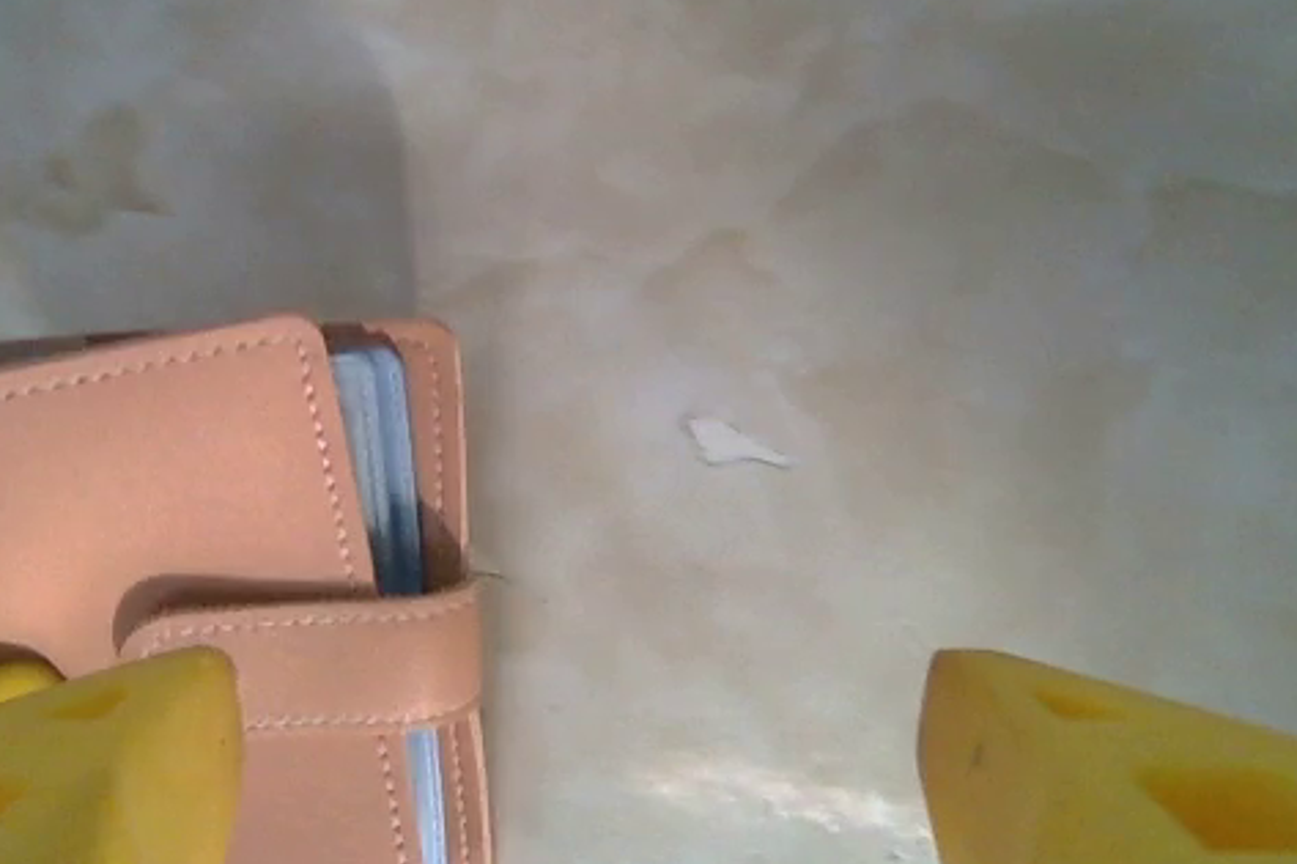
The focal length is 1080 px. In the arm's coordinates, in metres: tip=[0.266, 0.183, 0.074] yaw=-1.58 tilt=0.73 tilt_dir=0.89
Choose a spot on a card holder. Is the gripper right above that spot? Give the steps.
Card holder: at (138, 478)
Spot straight below the gripper: (856, 545)
Gap right in the picture ≈ -0.082 m
Gap up in the picture ≈ 0.009 m
Picture right, in the arm's axes = (cos(yaw), sin(yaw)) = (cos(-1.58), sin(-1.58)) = (-0.009, -1.000)
Picture up, in the arm's axes = (-sin(yaw), cos(yaw)) = (1.000, -0.009)
Move = gap right · picture right + gap up · picture up = -0.082 · (-0.009, -1.000) + 0.009 · (1.000, -0.009) = (0.010, 0.082) m
Target = tip + move = (0.266, 0.183) + (0.010, 0.082) = (0.276, 0.265) m
Distance to move = √(0.010² + 0.082²) = 0.083 m
Lined up (within 0.02 m)? 0.083 ≥ 0.02, so no
